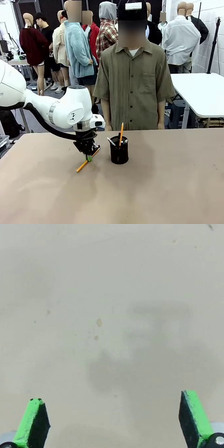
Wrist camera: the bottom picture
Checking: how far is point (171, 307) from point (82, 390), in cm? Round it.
Looks like 18 centimetres.
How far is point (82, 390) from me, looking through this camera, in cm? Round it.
35 centimetres or so.
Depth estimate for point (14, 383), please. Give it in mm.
Depth: 358 millimetres.
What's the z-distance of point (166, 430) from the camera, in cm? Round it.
About 35 centimetres.
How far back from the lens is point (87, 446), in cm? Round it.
Close to 36 centimetres.
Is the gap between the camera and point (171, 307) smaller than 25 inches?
Yes
